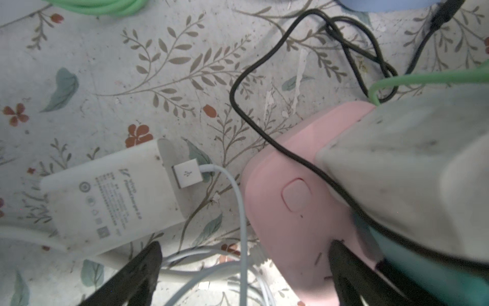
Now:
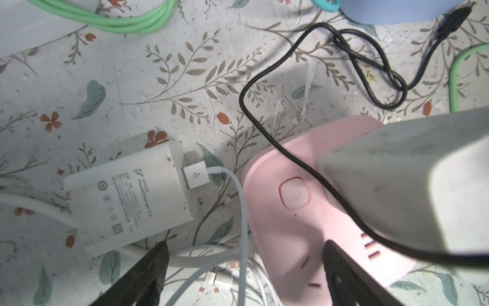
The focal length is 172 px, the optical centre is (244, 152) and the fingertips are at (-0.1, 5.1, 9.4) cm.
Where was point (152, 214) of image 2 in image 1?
[141, 216]
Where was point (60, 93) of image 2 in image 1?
[25, 82]
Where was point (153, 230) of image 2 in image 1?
[142, 233]
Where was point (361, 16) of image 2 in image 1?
[355, 3]
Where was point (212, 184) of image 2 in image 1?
[201, 182]
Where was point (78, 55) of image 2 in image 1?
[44, 39]
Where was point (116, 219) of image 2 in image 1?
[102, 222]
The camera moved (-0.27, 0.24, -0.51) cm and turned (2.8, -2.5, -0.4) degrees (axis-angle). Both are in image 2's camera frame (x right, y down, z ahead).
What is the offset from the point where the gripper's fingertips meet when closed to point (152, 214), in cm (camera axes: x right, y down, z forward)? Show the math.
Match in image 1: (141, 216)
Lens distortion: small
With the camera's turn undone = (141, 216) rotated by (-2.8, 2.5, 0.4) degrees = (149, 223)
Parallax in y = 223 - 214 = 9 px, too small to triangulate
Depth ≈ 9.5 cm
Right of the camera ≈ -5.1 cm
Down from the camera ≈ 3.2 cm
From the fingertips = (right, down, depth) - fingertips = (-5.1, 3.2, 9.5) - (-0.1, 5.1, 9.4) = (-5.0, -1.9, 0.1) cm
Is that point where the fingertips would close? no
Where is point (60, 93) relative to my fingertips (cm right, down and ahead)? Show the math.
Match in image 1: (25, 82)
Lens distortion: small
With the camera's turn undone = (25, 82) rotated by (-2.8, 2.5, 0.4) degrees = (48, 94)
Parallax in x = 48 - 60 = -12 px
Pixels from centre = 48 - 244 = -196 px
Depth = (focal length · move right - pixels from centre · move ahead) / parallax = (172 · (-0.27) - (-196) · (-0.51)) / (-12) = (-46.44 - 99.96) / (-12) = -146.4 / (-12) = 12.2 cm
Right of the camera ≈ -13.1 cm
Down from the camera ≈ -3.9 cm
From the fingertips = (right, down, depth) - fingertips = (-13.1, -3.9, 12.2) - (-0.1, 5.1, 9.4) = (-13.0, -9.0, 2.8) cm
Is that point where the fingertips would close? no
